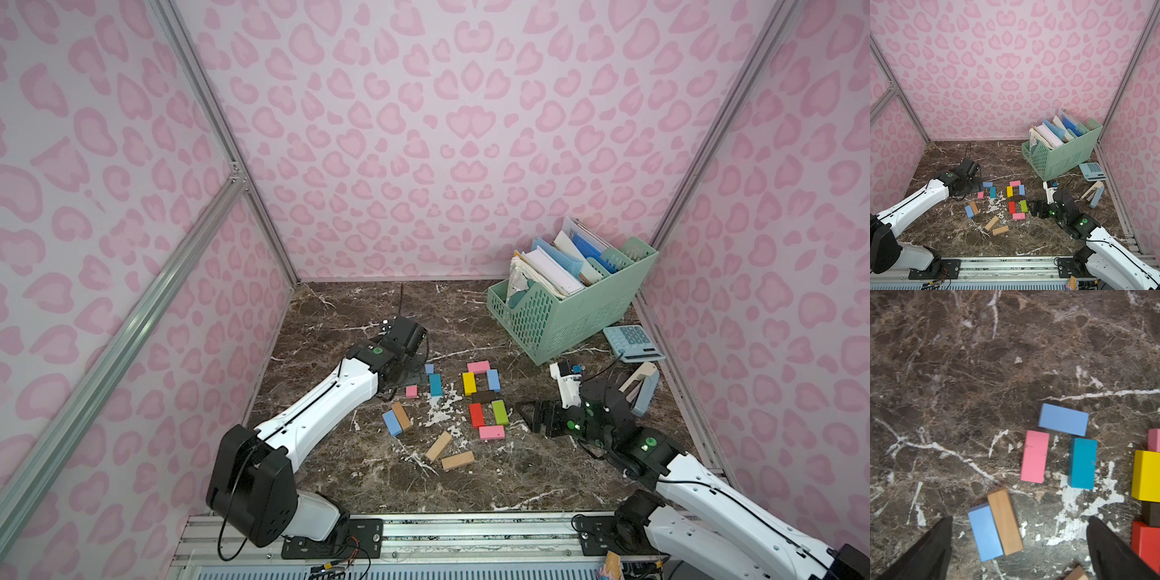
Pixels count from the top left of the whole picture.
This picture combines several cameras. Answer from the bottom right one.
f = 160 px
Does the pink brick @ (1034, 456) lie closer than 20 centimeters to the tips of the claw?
yes
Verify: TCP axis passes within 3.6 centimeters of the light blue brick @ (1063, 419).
no
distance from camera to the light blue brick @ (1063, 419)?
Its depth is about 20.7 centimeters.
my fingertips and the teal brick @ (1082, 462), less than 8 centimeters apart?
no
